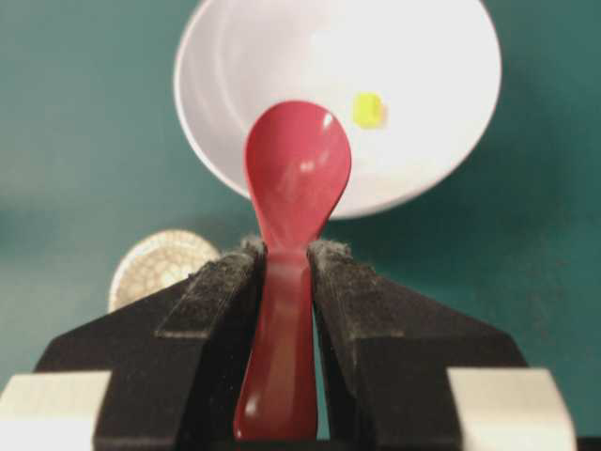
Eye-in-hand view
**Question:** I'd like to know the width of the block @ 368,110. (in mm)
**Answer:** roughly 18 mm

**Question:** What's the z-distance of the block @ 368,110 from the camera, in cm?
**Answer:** 34.0 cm, roughly.

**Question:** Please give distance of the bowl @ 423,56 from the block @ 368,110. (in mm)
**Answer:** roughly 42 mm

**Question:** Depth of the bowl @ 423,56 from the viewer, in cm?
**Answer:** Maybe 33.7 cm.

